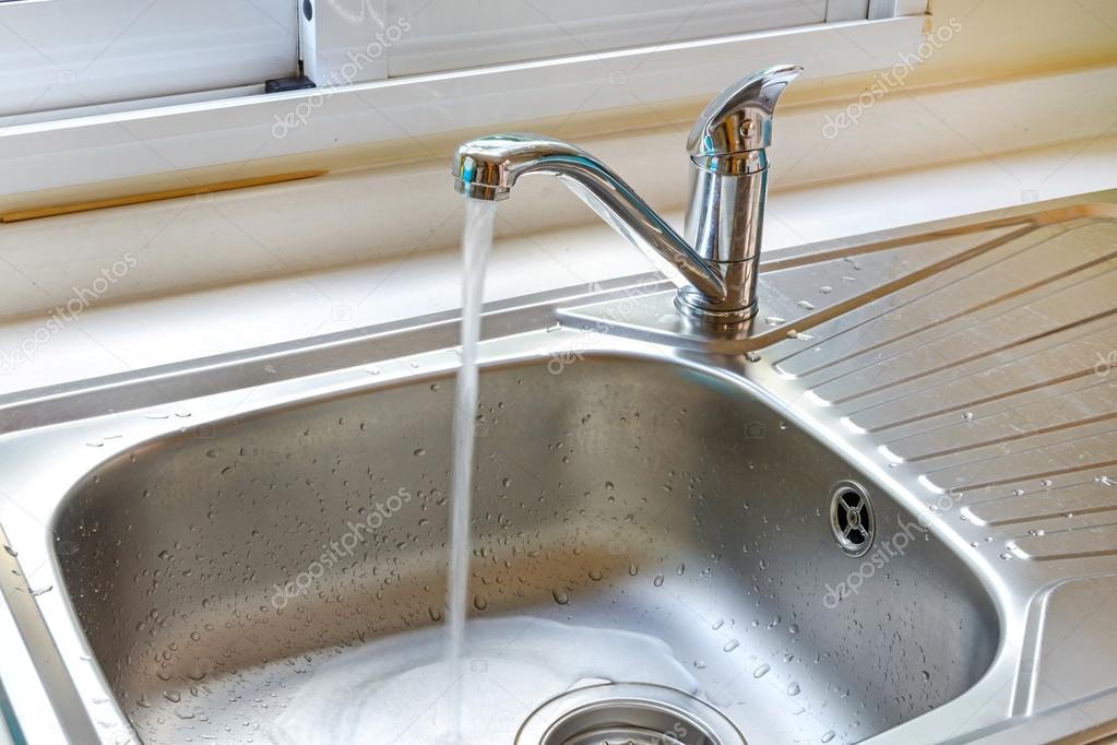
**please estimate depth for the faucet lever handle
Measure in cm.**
107.6 centimeters.

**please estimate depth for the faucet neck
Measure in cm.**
110.0 centimeters.

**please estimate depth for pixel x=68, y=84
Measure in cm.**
112.5 centimeters.

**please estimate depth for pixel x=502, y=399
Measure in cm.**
110.7 centimeters.

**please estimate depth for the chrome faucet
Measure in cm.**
110.8 centimeters.

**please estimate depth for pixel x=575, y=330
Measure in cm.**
113.3 centimeters.

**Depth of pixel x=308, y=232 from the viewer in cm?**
118.3 centimeters.

